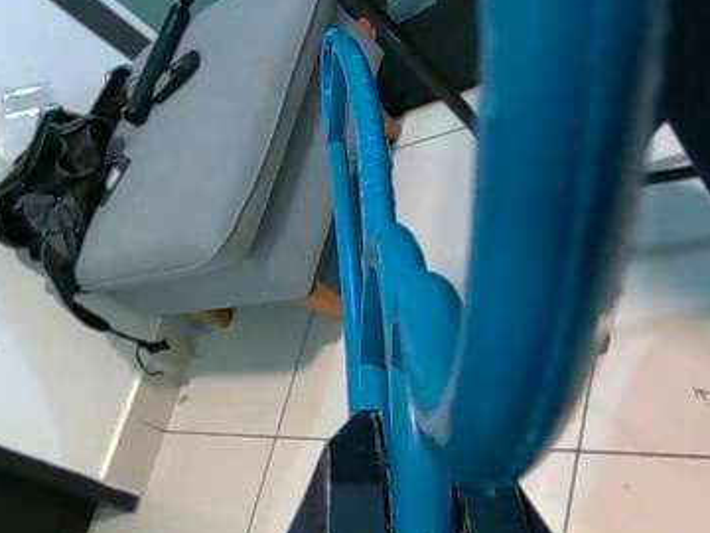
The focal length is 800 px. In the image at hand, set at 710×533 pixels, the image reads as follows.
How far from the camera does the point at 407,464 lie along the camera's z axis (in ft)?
0.269

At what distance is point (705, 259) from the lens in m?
0.949

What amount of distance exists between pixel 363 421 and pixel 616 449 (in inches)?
35.03

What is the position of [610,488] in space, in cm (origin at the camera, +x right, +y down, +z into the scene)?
(28.0, 24.5, 89.4)

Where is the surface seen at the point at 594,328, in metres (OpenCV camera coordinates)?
(0.014, 0.004, 0.049)

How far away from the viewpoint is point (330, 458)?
0.281ft

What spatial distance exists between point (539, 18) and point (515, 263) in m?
0.013

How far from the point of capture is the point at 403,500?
0.264 feet

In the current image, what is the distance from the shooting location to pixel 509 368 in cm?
5.0

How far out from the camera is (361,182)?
123 mm

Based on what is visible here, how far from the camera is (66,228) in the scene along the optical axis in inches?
51.25

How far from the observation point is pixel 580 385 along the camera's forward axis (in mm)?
52

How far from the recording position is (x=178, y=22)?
4.766ft

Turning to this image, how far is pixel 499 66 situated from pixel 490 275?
12 millimetres

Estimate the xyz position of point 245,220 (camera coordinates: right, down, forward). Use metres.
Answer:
(-0.152, -0.062, 1.122)
